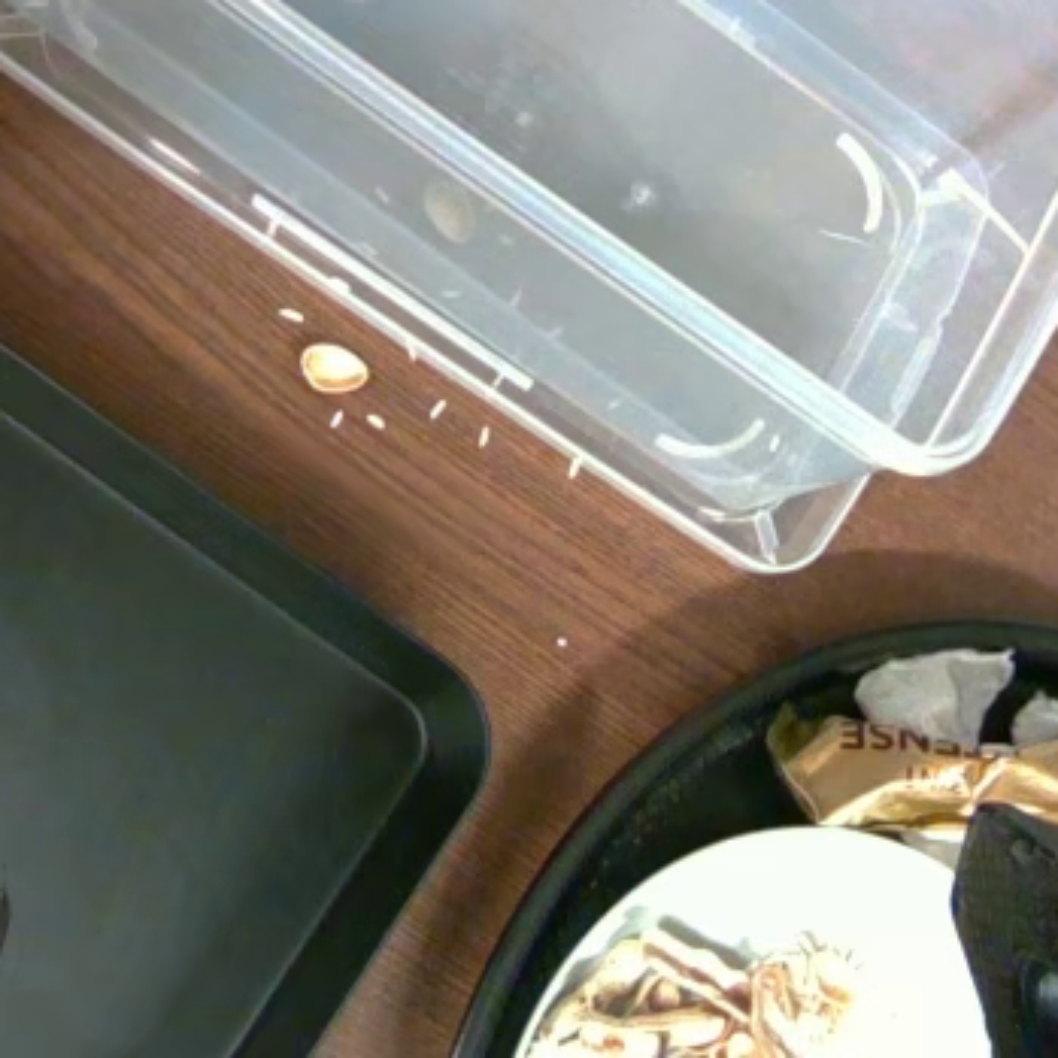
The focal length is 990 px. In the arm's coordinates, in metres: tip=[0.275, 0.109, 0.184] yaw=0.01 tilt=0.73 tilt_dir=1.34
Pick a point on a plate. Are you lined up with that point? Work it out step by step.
Plate: pixel (838, 886)
Going straight down, the gripper lands at: (340, 794)
Offset right in the picture: about 0.143 m
Offset up in the picture: about -0.025 m
Picture right, in the arm's axes = (cos(yaw), sin(yaw)) = (cos(0.01), sin(0.01)) = (1.000, 0.010)
Picture up, in the arm's axes = (-sin(yaw), cos(yaw)) = (-0.010, 1.000)
Move = offset right * picture right + offset up * picture up = 0.143 * (1.000, 0.010) + (-0.025) * (-0.010, 1.000) = (0.143, -0.024) m
Target = tip + move = (0.275, 0.109) + (0.143, -0.024) = (0.418, 0.085) m
Distance to move = sqrt(0.143^2 + (-0.024)^2) = 0.145 m
Lined up (within 0.02 m)? 0.145 >= 0.02, so no
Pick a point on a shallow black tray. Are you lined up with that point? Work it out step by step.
Shallow black tray: pixel (698, 795)
Going straight down, the gripper lands at: (340, 794)
Offset right in the picture: about 0.109 m
Offset up in the picture: about -0.001 m
Picture right, in the arm's axes = (cos(yaw), sin(yaw)) = (cos(0.01), sin(0.01)) = (1.000, 0.010)
Picture up, in the arm's axes = (-sin(yaw), cos(yaw)) = (-0.010, 1.000)
Move = offset right * picture right + offset up * picture up = 0.109 * (1.000, 0.010) + (-0.001) * (-0.010, 1.000) = (0.109, 0.000) m
Target = tip + move = (0.275, 0.109) + (0.109, 0.000) = (0.384, 0.109) m
Distance to move = sqrt(0.109^2 + 0.000^2) = 0.109 m
Lined up (within 0.02 m)? 0.109 >= 0.02, so no
